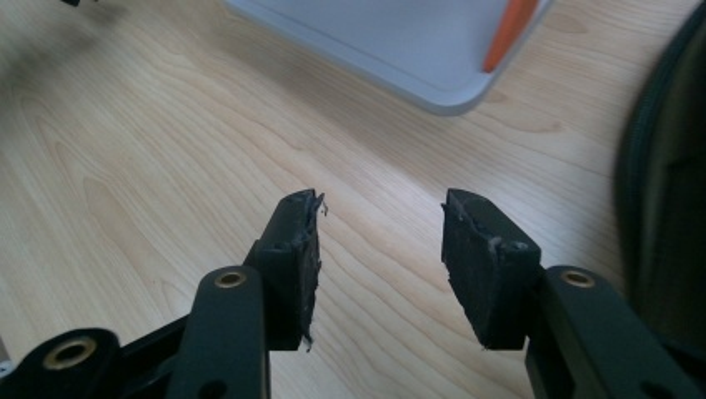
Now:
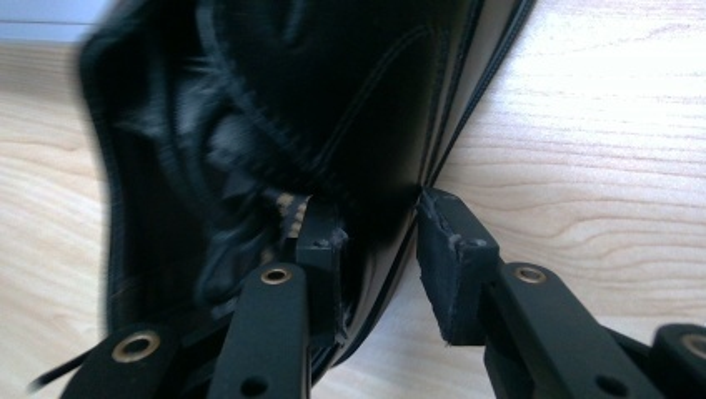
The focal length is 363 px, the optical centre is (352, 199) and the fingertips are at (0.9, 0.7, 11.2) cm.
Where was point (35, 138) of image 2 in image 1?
[265, 122]
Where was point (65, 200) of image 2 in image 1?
[250, 177]
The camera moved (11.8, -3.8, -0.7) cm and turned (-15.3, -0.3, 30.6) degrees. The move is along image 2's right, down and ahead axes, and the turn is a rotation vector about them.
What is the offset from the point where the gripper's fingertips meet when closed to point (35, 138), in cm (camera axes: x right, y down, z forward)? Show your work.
In image 1: (265, 122)
Lens distortion: small
Without the rotation = (265, 122) rotated by (15.3, 0.3, -30.6) degrees = (205, 79)
Shift in x = 205 - 35 = 170 px
Pixels from centre = 205 - 352 = -147 px
Depth = (focal length × move right - pixels from centre × move ahead) / shift = (363 × 11.8 - (-147) × (-0.7)) / 170 = (4283.4 - 102.9) / 170 = 4180.5 / 170 = 24.6 cm
Right of the camera ≈ -21.7 cm
Down from the camera ≈ -4.1 cm
Offset = (right, down, depth) - fingertips = (-21.7, -4.1, 24.6) - (0.9, 0.7, 11.2) = (-22.6, -4.8, 13.4) cm
Between the fingers? no
